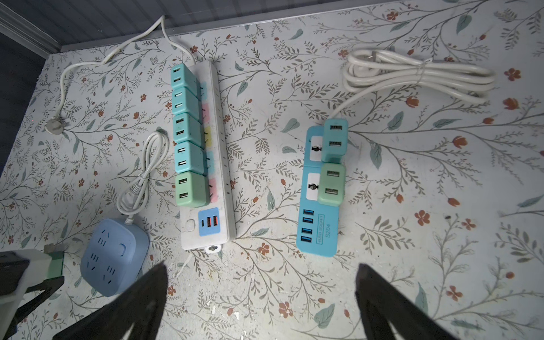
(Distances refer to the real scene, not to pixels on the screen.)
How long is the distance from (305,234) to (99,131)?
1.573 ft

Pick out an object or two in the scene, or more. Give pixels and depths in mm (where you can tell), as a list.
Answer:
- cube [115,256]: 311 mm
- blue power strip [317,211]: 245 mm
- bundled white cable [412,73]

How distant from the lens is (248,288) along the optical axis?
27.3 centimetres

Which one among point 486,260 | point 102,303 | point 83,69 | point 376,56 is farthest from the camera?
point 83,69

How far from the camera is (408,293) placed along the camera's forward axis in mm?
226

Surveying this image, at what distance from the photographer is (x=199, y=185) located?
0.26 meters

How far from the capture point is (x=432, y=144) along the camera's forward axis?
0.25 metres

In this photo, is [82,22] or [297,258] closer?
[297,258]

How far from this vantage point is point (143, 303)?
2.88 inches

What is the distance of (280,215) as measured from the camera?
0.28 m

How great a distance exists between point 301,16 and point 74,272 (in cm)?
62.6

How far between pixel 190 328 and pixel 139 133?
34.2cm

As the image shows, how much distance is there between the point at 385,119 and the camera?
0.28m

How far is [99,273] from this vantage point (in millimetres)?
311

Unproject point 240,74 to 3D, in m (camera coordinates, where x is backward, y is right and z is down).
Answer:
(-0.361, -0.040, -0.161)

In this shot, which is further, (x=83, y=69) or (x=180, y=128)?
(x=83, y=69)

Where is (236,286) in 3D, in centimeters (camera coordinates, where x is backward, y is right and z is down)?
(-27.8, -3.8, 16.4)

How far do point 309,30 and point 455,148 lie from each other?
28.3 cm
